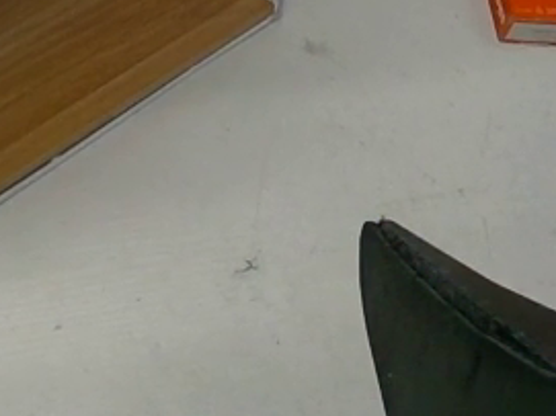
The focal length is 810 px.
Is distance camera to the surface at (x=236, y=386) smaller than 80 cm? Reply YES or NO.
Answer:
YES
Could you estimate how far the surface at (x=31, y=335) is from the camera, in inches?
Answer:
about 16.1 in
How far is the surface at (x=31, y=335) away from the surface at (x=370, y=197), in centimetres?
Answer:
about 20.6 cm
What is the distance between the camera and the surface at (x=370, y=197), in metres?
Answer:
about 0.481 m
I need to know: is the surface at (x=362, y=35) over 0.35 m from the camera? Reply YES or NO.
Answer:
YES
